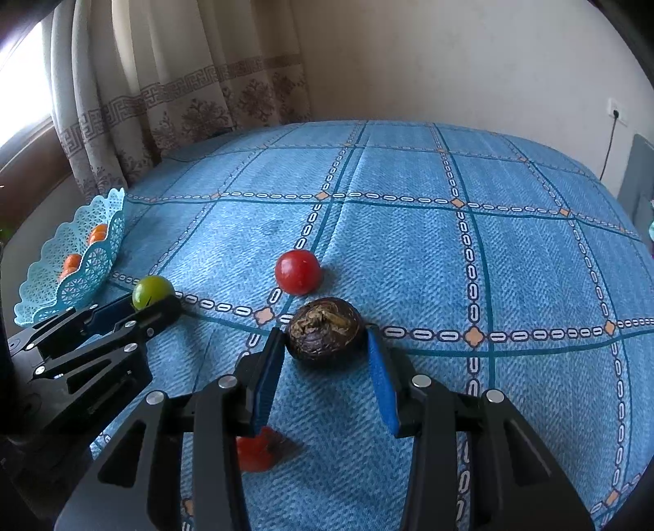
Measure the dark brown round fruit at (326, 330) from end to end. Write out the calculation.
Physical size ≈ 3.7 cm
Edges: (287, 335), (364, 327)
Size in pixels = √((364 - 287)² + (335 - 327)²) = 77 px
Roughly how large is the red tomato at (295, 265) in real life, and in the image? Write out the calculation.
Physical size ≈ 2.8 cm
Edges: (290, 250), (305, 294)
Size in pixels = √((305 - 290)² + (294 - 250)²) = 46 px
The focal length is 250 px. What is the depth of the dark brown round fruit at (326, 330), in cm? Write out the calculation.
Distance = focal length × physical size / size in pixels = 250 × 3.7 / 77 = 12.0 cm
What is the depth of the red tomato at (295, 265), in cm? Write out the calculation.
Distance = focal length × physical size / size in pixels = 250 × 2.8 / 46 = 15.2 cm
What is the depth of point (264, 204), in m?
0.237
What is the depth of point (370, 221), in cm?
20.1
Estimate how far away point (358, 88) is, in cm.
83.6
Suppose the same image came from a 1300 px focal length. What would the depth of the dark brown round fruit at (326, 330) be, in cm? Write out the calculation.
Distance = focal length × physical size / size in pixels = 1300 × 3.7 / 77 = 62.5 cm
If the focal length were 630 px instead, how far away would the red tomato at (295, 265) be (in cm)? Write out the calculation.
Distance = focal length × physical size / size in pixels = 630 × 2.8 / 46 = 38.3 cm
